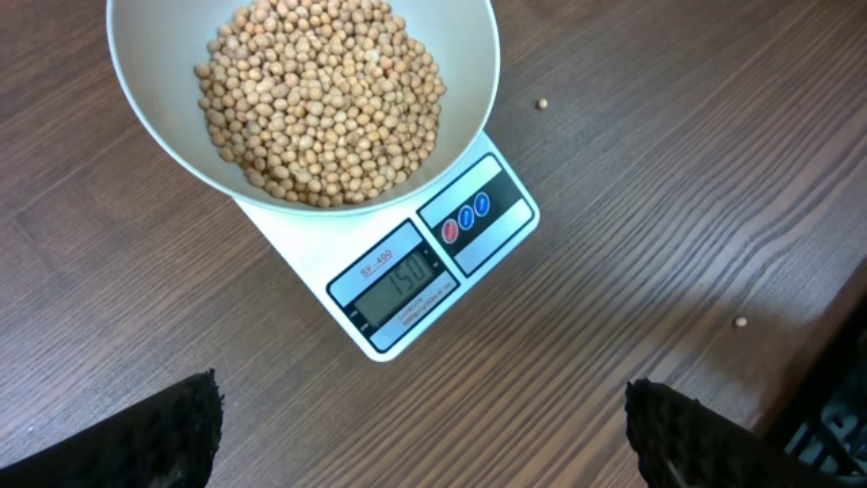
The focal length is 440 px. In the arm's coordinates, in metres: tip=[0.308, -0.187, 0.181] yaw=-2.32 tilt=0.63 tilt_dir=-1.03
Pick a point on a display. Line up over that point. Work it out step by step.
Display: at (411, 275)
Spot straight below the gripper: (373, 340)
Offset right in the picture ~ 0.022 m
Offset up in the picture ~ 0.040 m
Picture right, in the arm's axes = (cos(yaw), sin(yaw)) = (cos(-2.32), sin(-2.32)) = (-0.681, -0.732)
Picture up, in the arm's axes = (-sin(yaw), cos(yaw)) = (0.732, -0.681)
Move = offset right * picture right + offset up * picture up = 0.022 * (-0.681, -0.732) + 0.040 * (0.732, -0.681) = (0.014, -0.043) m
New position = tip + move = (0.308, -0.187) + (0.014, -0.043) = (0.322, -0.230) m
Distance to move = sqrt(0.014**2 + (-0.043)**2) = 0.045 m
Lined up before moving (within 0.02 m)? 0.045 >= 0.02, so no
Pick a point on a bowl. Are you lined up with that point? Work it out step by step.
Bowl: at (160, 29)
Spot straight below the gripper: (373, 340)
Offset right in the picture ~ -0.107 m
Offset up in the picture ~ 0.145 m
Picture right, in the arm's axes = (cos(yaw), sin(yaw)) = (cos(-2.32), sin(-2.32)) = (-0.681, -0.732)
Picture up, in the arm's axes = (-sin(yaw), cos(yaw)) = (0.732, -0.681)
Move = offset right * picture right + offset up * picture up = -0.107 * (-0.681, -0.732) + 0.145 * (0.732, -0.681) = (0.179, -0.020) m
New position = tip + move = (0.308, -0.187) + (0.179, -0.020) = (0.487, -0.207) m
Distance to move = sqrt(0.179**2 + (-0.020)**2) = 0.180 m
Lined up (within 0.02 m)? 0.180 >= 0.02, so no
